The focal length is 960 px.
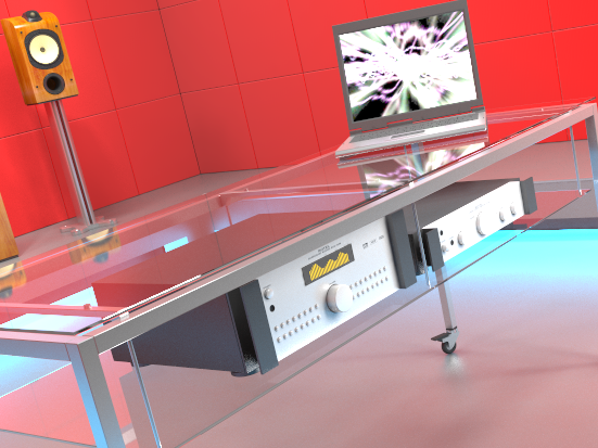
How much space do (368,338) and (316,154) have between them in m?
0.92

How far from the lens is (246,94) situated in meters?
5.62

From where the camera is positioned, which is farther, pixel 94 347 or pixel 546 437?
pixel 546 437

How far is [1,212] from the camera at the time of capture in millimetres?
4462

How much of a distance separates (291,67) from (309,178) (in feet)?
11.3

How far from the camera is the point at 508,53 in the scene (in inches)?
176

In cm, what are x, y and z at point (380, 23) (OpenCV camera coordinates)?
(20, -49, 239)

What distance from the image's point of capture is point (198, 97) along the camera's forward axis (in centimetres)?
589

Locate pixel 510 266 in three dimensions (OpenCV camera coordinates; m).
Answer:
(0.78, 0.16, 3.51)

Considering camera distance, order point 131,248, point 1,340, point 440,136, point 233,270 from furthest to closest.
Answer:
point 440,136 > point 131,248 > point 233,270 > point 1,340

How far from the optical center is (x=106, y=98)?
5.58 m

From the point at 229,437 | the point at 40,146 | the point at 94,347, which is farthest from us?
the point at 40,146

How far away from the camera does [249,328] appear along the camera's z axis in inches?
59.0

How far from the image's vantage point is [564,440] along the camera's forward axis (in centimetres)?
208

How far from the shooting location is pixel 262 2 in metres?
5.35

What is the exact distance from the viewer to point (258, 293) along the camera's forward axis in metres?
1.47

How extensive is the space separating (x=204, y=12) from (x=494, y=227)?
12.9 ft

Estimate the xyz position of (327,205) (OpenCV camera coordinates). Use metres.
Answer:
(0.05, -0.03, 1.65)

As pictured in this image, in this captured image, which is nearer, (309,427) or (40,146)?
(309,427)

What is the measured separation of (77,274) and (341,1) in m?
3.72

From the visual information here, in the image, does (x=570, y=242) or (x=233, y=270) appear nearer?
(x=233, y=270)

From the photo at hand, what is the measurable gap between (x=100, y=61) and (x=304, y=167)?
3.65m

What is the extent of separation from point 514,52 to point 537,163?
0.68 metres
